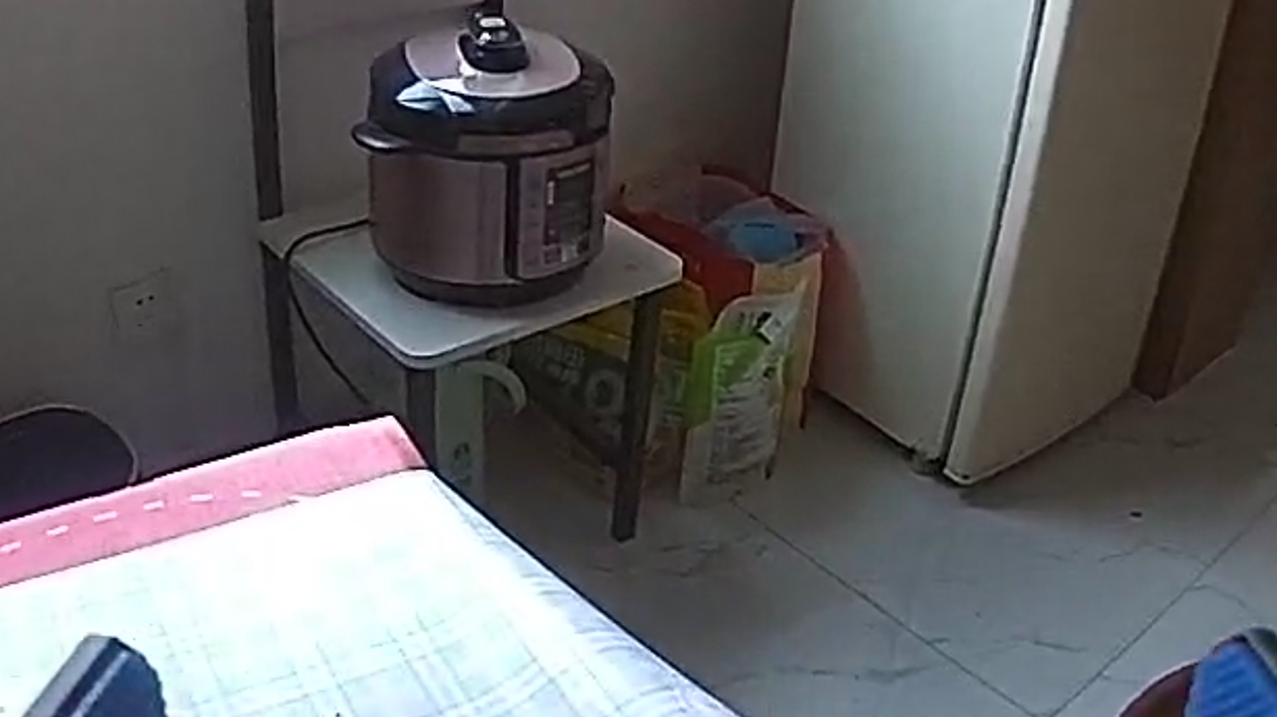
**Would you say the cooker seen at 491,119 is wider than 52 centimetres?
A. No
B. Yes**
A

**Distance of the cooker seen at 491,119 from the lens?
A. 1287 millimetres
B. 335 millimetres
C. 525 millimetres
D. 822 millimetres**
A

